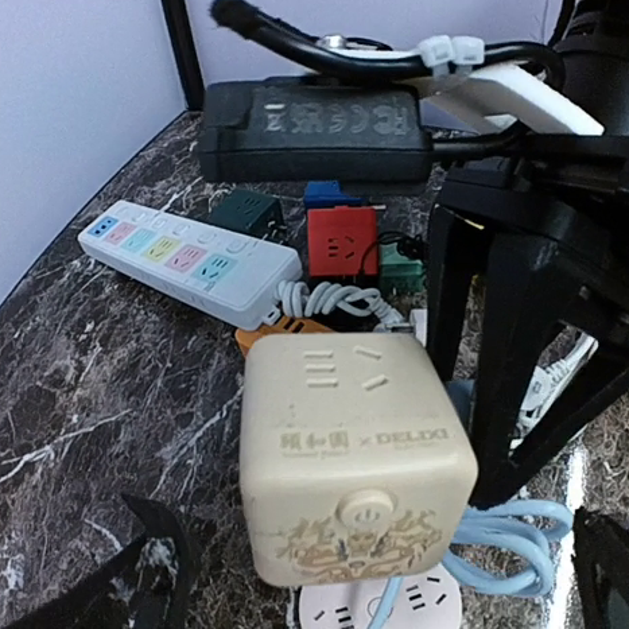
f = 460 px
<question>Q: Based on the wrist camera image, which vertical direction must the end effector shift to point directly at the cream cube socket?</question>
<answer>Up.</answer>
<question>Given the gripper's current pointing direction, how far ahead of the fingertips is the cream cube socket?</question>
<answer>1.3 cm.</answer>
